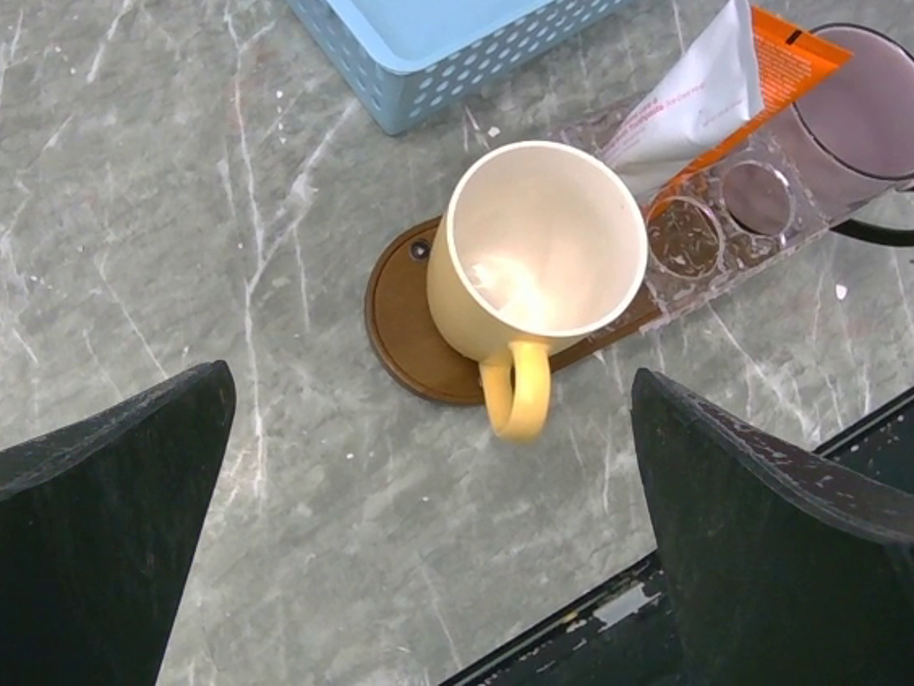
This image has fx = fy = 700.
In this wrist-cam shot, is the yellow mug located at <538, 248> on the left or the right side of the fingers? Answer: Right for the yellow mug located at <538, 248>.
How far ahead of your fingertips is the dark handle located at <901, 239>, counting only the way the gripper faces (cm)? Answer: It's 18.4 centimeters.
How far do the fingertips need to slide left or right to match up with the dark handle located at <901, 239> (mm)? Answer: From here, 244 millimeters right.
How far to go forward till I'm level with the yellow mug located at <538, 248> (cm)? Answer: It's 15.6 centimeters.
